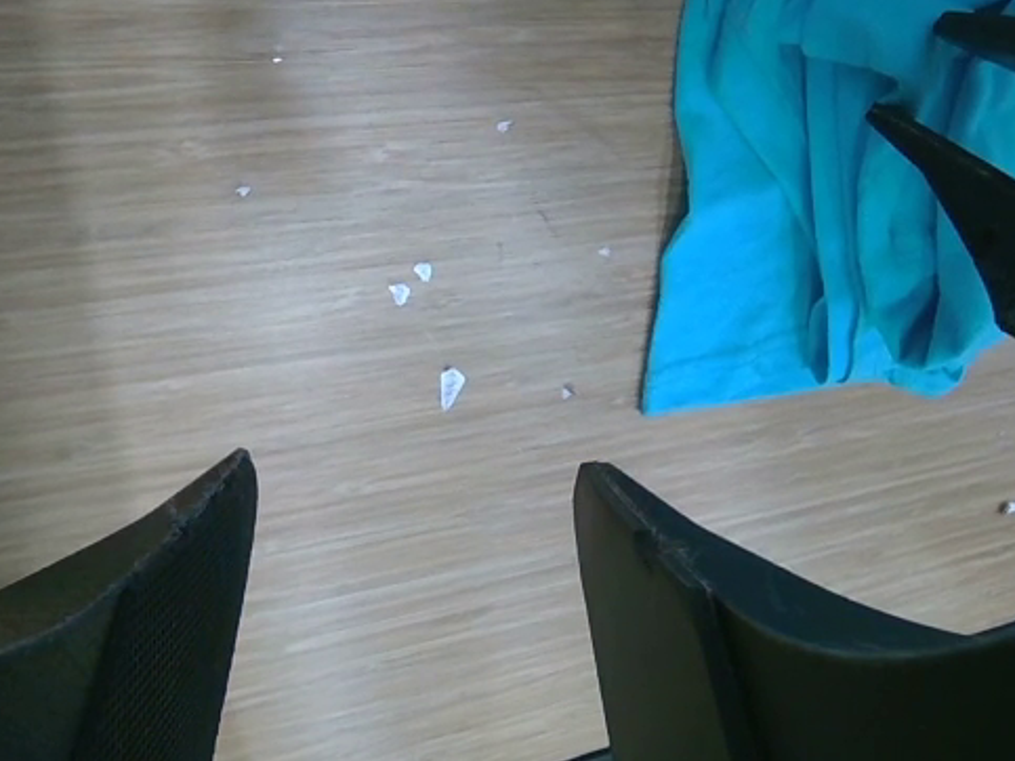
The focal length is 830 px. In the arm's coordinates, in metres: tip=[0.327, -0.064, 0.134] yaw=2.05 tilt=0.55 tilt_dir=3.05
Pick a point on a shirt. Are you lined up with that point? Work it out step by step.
Shirt: pixel (816, 175)
Where the gripper would land: (299, 273)
Offset right in the picture ≈ 0.178 m
Offset up in the picture ≈ 0.022 m
Picture right, in the arm's axes = (cos(yaw), sin(yaw)) = (cos(2.05), sin(2.05)) = (-0.461, 0.887)
Picture up, in the arm's axes = (-sin(yaw), cos(yaw)) = (-0.887, -0.461)
Move = offset right · picture right + offset up · picture up = 0.178 · (-0.461, 0.887) + 0.022 · (-0.887, -0.461) = (-0.102, 0.148) m
Goal = tip + move = (0.327, -0.064) + (-0.102, 0.148) = (0.225, 0.084) m
Length of the move = √((-0.102)² + 0.148²) = 0.180 m
Lined up (within 0.02 m)? 0.180 ≥ 0.02, so no
